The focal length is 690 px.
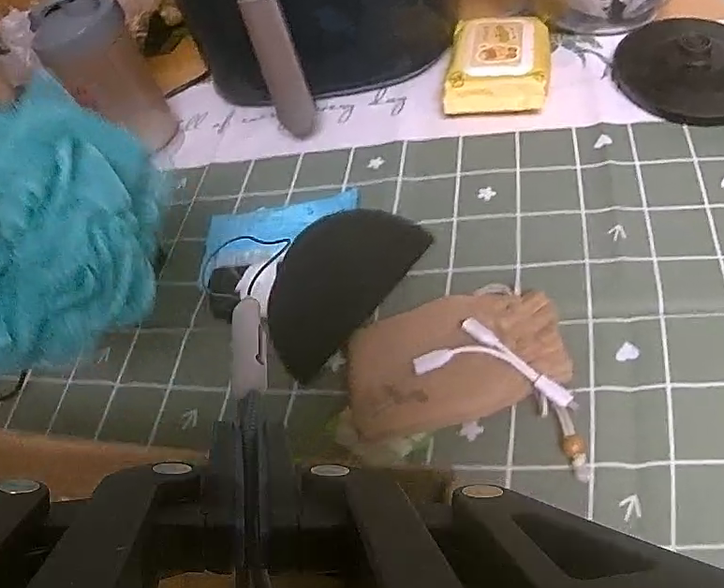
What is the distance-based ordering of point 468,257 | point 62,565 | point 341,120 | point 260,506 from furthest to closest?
1. point 341,120
2. point 468,257
3. point 260,506
4. point 62,565

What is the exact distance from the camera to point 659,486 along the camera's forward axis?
1.175ft

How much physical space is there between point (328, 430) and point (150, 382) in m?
0.149

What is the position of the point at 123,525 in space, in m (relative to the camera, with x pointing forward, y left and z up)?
(0.079, 0.028, -0.029)

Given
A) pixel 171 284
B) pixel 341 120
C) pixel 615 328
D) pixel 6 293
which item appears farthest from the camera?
pixel 341 120

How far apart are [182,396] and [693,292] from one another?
0.358 m

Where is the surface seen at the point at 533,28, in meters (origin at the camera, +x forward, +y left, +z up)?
(0.601, -0.164, 0.239)

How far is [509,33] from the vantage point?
1.974 feet

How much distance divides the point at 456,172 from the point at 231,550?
489 mm

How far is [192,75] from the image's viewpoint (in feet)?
2.535

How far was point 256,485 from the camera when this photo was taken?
0.108 meters

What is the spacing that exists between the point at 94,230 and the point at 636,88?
46.8 cm

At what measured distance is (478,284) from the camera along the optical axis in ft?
1.574

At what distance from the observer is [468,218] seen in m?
0.523

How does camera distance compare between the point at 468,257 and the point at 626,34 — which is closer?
the point at 468,257

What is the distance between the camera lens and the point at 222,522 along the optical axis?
0.096 m

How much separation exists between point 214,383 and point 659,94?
0.424 m

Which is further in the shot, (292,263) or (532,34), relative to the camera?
(532,34)

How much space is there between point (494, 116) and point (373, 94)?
128mm

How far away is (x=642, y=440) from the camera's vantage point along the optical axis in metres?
0.378

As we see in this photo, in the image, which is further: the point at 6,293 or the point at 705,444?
the point at 705,444

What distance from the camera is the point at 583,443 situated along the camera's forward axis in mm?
388

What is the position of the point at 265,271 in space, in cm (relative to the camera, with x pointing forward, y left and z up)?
(49.1, 6.7, 1.5)
